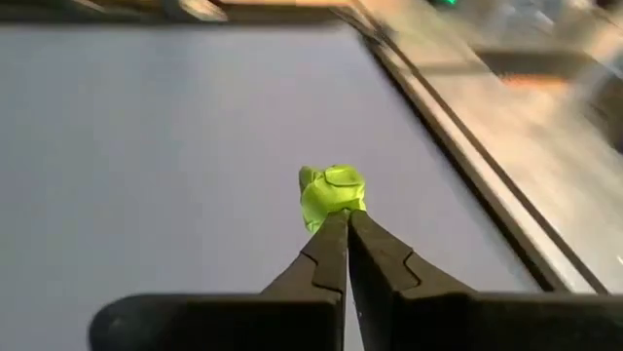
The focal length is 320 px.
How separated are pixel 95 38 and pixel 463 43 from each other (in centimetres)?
299.7

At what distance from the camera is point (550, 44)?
3.15m

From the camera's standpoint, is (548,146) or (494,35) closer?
(548,146)

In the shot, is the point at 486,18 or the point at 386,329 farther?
the point at 486,18

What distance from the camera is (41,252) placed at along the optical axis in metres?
0.29

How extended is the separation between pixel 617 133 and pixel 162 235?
3216mm

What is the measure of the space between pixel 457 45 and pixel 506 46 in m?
0.60

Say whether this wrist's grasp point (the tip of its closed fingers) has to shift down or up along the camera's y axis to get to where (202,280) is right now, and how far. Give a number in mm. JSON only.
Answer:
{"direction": "down", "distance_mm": 85}

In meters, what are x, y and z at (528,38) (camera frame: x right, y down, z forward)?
(2.183, -1.363, 3.141)

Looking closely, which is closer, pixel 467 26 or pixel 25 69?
pixel 25 69

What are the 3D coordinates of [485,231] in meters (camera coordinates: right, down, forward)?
(0.232, 0.076, 0.417)

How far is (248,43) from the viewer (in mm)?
561

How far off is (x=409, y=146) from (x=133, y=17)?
497mm

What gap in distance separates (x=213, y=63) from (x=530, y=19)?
4103 mm

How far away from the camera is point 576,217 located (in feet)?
5.67

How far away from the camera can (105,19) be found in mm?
504

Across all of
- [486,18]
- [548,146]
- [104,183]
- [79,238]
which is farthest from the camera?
[486,18]

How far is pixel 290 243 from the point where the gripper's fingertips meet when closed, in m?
0.25

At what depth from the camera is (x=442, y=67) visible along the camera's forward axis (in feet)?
7.97

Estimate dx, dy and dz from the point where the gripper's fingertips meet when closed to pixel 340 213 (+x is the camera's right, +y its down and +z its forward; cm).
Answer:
(-0.1, -0.6, -0.5)

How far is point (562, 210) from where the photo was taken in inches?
68.32

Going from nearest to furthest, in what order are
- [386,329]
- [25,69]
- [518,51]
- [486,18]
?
[386,329], [25,69], [518,51], [486,18]

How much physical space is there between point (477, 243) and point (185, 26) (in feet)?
1.90

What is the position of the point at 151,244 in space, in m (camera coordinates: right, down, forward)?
(-0.162, 0.071, 0.320)

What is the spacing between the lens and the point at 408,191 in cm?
43.1

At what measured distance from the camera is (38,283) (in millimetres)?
280

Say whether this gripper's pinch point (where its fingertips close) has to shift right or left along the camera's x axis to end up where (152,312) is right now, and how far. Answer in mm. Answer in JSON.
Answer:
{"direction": "left", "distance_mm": 29}
